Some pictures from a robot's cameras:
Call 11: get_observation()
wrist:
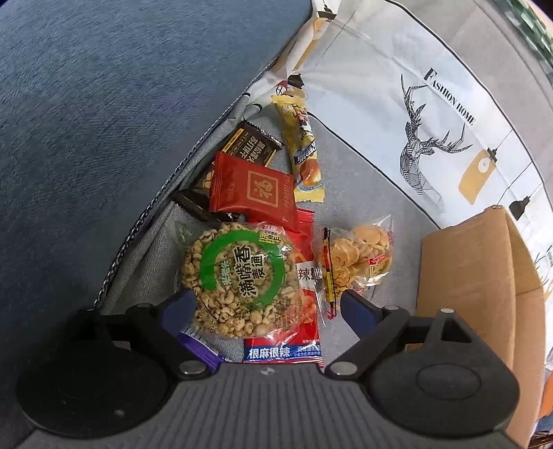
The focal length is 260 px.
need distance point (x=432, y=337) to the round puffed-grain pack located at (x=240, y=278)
12.4 cm
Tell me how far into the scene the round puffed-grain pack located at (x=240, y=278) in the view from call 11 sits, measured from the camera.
16.7 cm
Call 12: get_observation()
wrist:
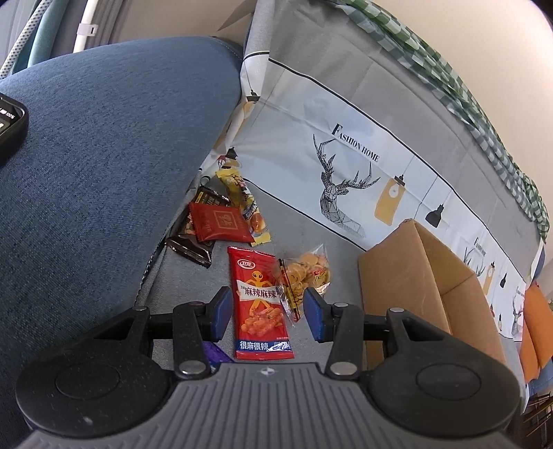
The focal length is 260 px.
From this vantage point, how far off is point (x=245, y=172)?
45.4 cm
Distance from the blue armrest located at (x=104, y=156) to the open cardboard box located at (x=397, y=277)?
37.7 cm
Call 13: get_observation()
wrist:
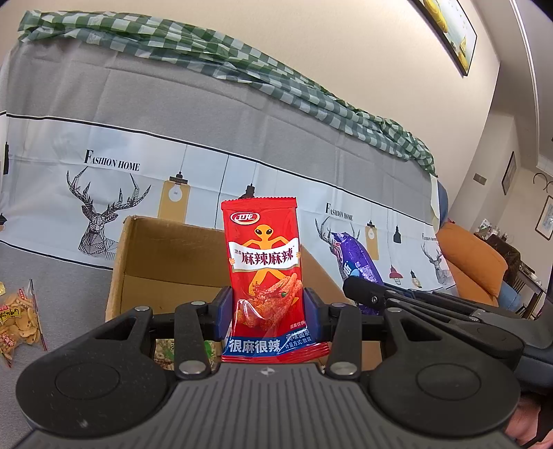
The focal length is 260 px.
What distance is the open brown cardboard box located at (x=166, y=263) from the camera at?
35.0 cm
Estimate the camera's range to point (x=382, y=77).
84.4 cm
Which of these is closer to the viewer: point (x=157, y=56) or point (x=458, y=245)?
point (x=157, y=56)
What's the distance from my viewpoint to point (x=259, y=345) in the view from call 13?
13.7 cm
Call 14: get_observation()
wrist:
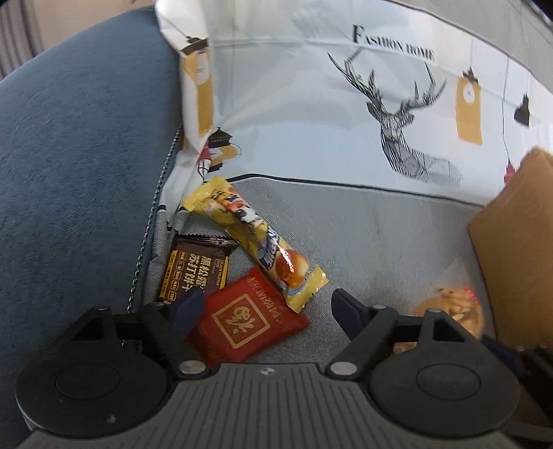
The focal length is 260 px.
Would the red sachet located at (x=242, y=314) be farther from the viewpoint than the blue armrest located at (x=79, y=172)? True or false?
true
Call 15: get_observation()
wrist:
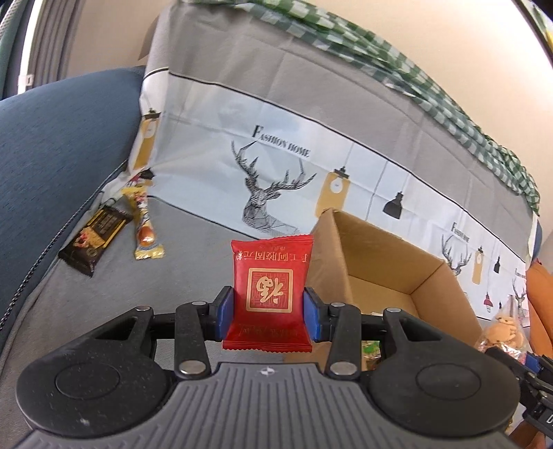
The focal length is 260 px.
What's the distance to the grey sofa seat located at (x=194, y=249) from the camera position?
36.3 cm
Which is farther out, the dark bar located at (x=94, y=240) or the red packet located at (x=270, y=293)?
the dark bar
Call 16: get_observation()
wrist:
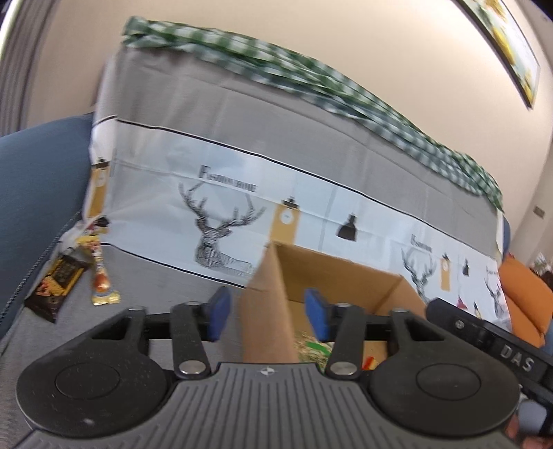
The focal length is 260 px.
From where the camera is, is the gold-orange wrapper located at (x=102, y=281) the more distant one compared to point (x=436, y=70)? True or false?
false
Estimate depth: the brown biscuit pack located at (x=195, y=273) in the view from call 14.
17.6 cm
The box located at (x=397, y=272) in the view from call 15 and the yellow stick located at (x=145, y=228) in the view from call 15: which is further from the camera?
the box
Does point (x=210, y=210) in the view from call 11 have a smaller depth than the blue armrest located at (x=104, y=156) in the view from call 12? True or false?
false
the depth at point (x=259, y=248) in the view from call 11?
17.6 cm
